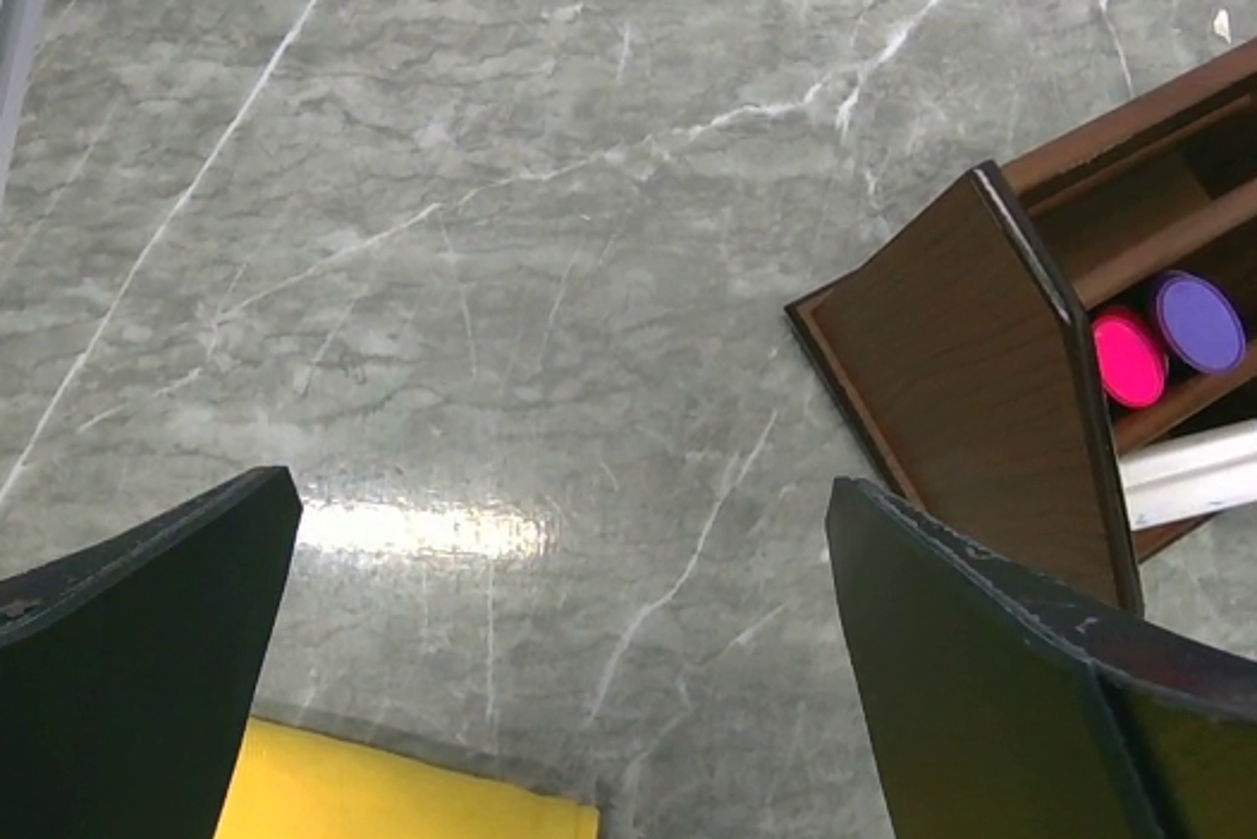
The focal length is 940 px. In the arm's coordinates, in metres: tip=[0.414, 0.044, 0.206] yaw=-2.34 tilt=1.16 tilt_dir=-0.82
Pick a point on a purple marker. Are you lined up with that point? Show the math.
Purple marker: at (1203, 331)
Going straight down, the gripper lands at: (519, 579)
Gap right in the picture ≈ 0.161 m
Gap up in the picture ≈ 0.055 m
Picture right, in the arm's axes = (cos(yaw), sin(yaw)) = (cos(-2.34), sin(-2.34)) = (-0.696, -0.718)
Picture up, in the arm's axes = (-sin(yaw), cos(yaw)) = (0.718, -0.696)
Move = gap right × picture right + gap up × picture up = 0.161 × (-0.696, -0.718) + 0.055 × (0.718, -0.696) = (-0.073, -0.154) m
New position = tip + move = (0.414, 0.044) + (-0.073, -0.154) = (0.341, -0.110) m
Distance to move = √((-0.073)² + (-0.154)²) = 0.170 m
Lined up (within 0.02 m)? 0.170 ≥ 0.02, so no
